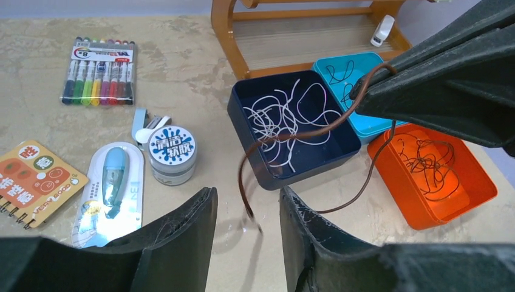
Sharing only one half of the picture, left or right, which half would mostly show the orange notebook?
left
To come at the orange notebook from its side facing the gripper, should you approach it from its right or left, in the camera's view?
right
